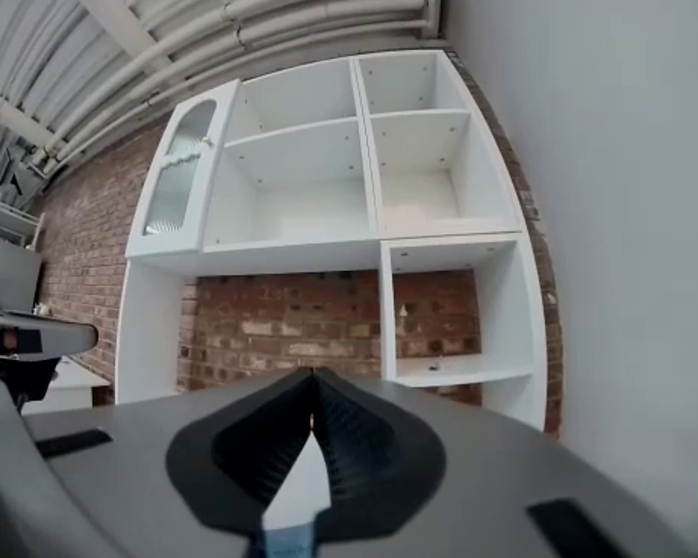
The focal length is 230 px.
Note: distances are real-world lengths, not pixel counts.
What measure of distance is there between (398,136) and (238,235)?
0.532 metres

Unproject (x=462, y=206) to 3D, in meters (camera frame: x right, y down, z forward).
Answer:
(0.335, -0.204, 0.625)

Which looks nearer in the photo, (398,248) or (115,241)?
(398,248)

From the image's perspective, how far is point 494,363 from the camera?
43.8 cm

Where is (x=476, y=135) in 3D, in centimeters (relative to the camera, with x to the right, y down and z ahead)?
(31.7, -33.3, 46.2)

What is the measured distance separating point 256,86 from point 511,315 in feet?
3.243

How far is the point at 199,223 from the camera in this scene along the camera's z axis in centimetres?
44.6

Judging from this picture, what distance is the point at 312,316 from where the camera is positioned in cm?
70.4

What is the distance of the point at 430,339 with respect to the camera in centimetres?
65.8

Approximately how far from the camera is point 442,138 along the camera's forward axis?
1.785 feet

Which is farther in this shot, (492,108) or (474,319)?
(492,108)

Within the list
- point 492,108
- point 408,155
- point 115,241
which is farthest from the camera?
point 115,241

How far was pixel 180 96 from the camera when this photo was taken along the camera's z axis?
1.010m

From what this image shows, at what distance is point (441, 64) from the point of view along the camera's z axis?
0.514m

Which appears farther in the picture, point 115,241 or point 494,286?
point 115,241

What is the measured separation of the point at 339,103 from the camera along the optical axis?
69.8cm

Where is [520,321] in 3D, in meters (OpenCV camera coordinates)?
(0.332, 0.086, 0.402)

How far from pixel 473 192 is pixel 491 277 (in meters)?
0.220

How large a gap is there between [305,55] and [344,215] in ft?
3.748

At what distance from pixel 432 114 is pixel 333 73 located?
0.386 metres

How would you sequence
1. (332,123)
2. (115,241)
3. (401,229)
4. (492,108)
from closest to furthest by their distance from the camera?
(401,229), (332,123), (492,108), (115,241)

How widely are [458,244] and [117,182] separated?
6.345 ft

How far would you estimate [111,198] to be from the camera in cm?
96.1
